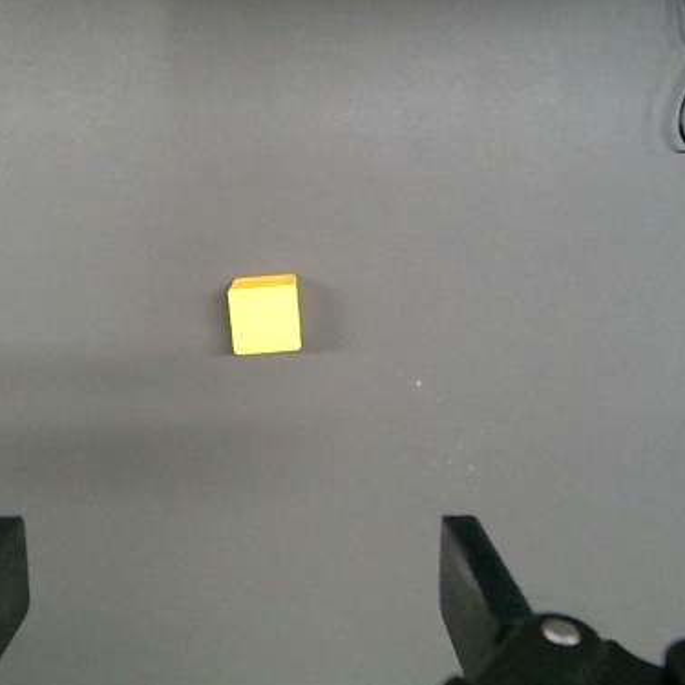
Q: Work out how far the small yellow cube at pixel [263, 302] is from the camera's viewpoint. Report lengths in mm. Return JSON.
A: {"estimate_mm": 525}
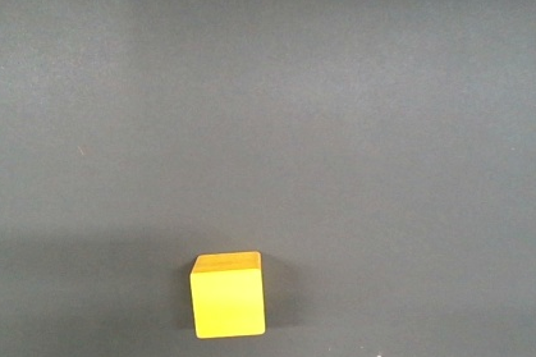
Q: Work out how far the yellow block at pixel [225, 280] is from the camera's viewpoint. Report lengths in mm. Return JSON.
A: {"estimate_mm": 351}
